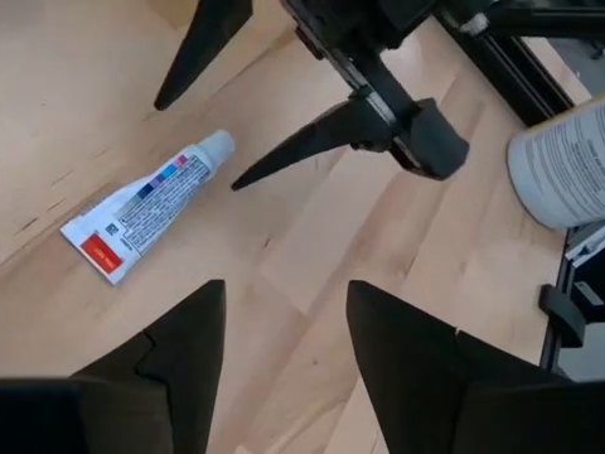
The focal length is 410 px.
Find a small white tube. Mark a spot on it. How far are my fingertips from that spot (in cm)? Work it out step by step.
Where the fingertips would meet: pixel (289, 302), depth ≈ 11.0 cm
Small white tube: pixel (117, 228), depth ≈ 20.3 cm
Ahead = object depth - fingertip depth = 20.3 - 11.0 = 9.3 cm
Right of the fingertips ≈ -7.7 cm
Down from the fingertips ≈ -2.0 cm
Total distance = √(ahead² + right² + down²) = √(9.3² + (-7.7)² + (-2.0)²) = 12.2 cm
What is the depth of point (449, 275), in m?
0.315
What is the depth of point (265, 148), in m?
0.268
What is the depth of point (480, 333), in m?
0.313
